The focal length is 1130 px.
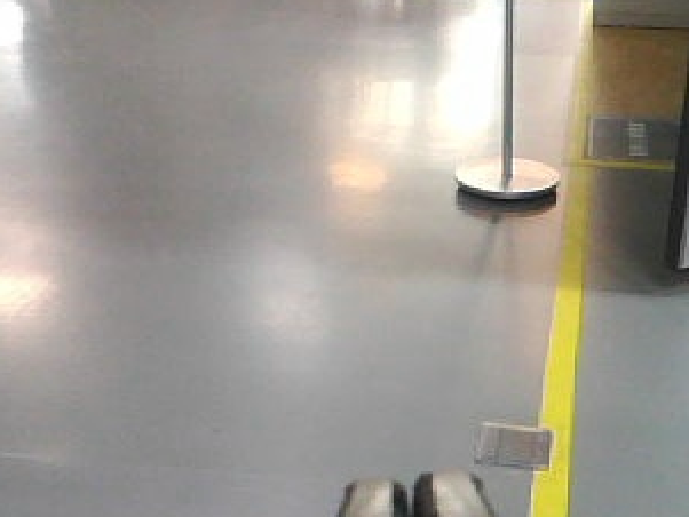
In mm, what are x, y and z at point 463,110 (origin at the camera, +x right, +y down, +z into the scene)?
(380, -472, 3598)

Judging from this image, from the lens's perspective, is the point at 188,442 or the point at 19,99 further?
the point at 19,99

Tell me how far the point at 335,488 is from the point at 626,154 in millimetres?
1803

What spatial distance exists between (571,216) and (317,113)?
1165mm

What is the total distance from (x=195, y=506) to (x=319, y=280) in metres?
0.83

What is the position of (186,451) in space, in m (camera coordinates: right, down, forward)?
(-0.246, 0.303, 1.785)

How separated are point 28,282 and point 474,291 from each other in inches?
36.78

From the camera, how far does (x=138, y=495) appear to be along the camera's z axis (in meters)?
1.68

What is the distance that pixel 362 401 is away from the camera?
75.58 inches

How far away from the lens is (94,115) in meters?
3.63

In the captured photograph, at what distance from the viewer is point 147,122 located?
139.41 inches

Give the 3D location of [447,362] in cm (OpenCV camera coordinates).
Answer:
(18.7, 19.0, 204.8)

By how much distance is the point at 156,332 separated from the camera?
2189 mm

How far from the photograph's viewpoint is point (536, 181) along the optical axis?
2.88m

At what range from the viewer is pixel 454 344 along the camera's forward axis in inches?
82.93

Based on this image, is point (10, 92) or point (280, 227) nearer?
point (280, 227)

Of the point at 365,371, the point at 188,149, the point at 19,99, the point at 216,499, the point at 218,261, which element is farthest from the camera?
the point at 19,99

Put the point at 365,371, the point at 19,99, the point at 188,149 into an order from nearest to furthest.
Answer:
the point at 365,371, the point at 188,149, the point at 19,99

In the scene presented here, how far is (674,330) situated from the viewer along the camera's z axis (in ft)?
7.04

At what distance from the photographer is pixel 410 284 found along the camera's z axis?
2.37 metres

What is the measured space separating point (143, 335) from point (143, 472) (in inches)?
18.98

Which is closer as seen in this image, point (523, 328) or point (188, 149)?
point (523, 328)

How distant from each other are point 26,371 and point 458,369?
770 millimetres
